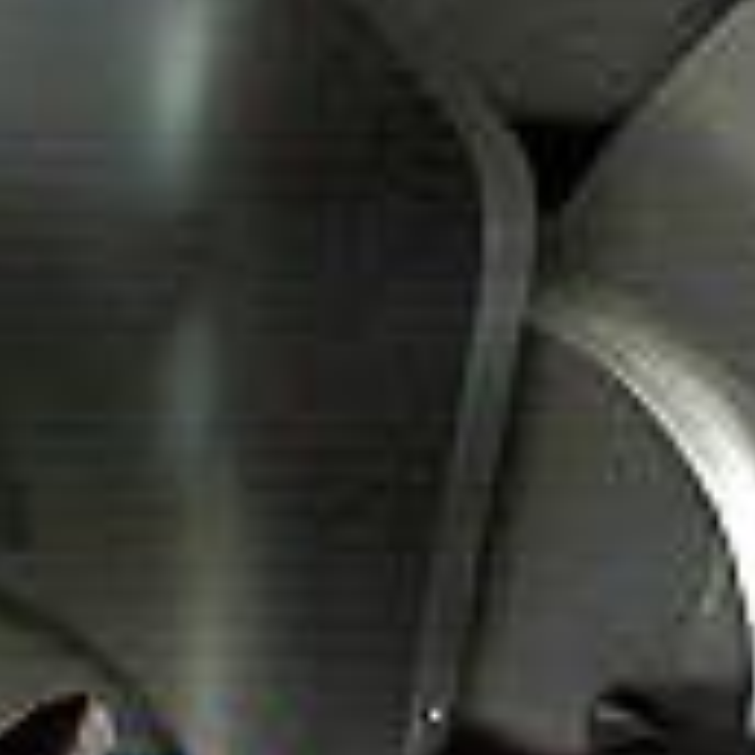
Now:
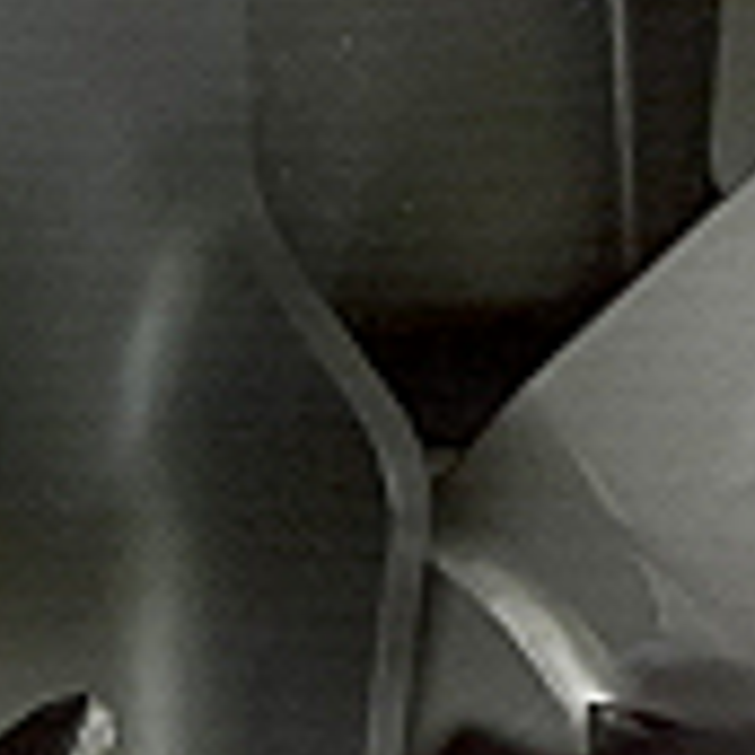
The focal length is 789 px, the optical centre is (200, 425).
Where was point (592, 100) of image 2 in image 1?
out of view
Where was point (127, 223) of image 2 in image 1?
out of view
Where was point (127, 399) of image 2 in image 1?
[155, 104]
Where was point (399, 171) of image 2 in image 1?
out of view
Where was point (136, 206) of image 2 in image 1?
out of view
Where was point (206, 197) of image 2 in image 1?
out of view
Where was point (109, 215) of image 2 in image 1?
out of view
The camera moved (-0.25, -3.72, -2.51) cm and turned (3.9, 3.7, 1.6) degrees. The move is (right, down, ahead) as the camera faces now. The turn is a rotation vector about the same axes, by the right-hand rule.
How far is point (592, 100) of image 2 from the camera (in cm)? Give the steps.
In image 1: out of view, so can't triangulate
Estimated depth ~ 26.4 cm
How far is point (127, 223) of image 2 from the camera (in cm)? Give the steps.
In image 1: out of view, so can't triangulate
Estimated depth ~ 14.7 cm
